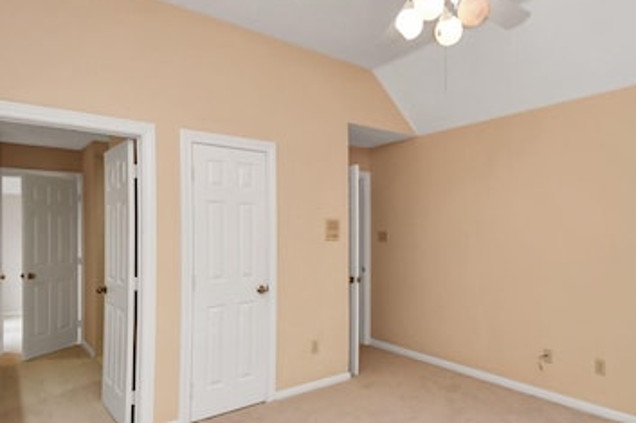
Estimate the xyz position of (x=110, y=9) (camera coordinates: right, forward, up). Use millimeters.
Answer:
(-1314, 2981, 1294)

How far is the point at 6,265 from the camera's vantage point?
746 centimetres

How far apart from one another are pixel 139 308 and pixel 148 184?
0.84 meters

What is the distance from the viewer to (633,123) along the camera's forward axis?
3062 mm

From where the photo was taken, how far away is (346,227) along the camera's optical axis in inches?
163

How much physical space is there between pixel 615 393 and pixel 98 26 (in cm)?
436

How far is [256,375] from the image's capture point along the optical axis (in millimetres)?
3555

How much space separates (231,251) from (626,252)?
2918mm

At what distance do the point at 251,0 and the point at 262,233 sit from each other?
66.7 inches

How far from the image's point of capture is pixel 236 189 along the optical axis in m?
3.49

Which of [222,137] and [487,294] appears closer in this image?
[222,137]

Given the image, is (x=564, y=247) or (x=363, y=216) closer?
(x=564, y=247)

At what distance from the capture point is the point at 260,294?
3.60 meters

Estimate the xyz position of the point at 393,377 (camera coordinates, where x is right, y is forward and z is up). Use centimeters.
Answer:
(73, 419, -157)

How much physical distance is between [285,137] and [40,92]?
1692mm

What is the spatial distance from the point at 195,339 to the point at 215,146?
4.63 feet

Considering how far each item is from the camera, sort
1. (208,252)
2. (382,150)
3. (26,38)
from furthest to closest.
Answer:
(382,150)
(208,252)
(26,38)

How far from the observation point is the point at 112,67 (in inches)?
117

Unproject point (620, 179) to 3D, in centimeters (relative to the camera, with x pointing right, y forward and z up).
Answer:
(223, 314, 24)

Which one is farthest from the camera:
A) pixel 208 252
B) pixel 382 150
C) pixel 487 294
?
pixel 382 150

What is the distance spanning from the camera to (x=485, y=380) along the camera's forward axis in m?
4.00

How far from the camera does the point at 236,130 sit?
3485 mm

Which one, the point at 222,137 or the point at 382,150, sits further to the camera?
the point at 382,150
